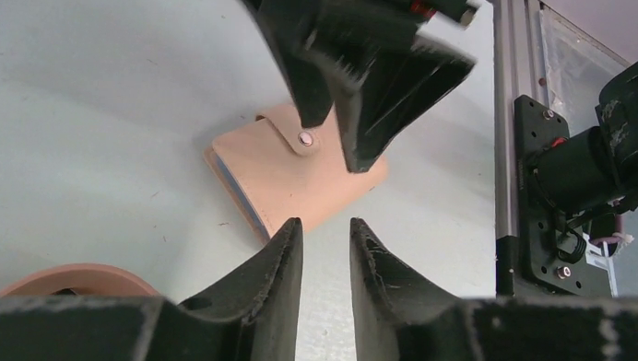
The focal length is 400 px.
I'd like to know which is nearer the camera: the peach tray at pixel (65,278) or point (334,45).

point (334,45)

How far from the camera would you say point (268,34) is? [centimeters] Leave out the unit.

18.0

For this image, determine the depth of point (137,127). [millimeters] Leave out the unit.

234

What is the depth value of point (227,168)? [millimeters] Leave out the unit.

221

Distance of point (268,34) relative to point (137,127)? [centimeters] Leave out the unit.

10.5

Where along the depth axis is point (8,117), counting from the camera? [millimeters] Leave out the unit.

207

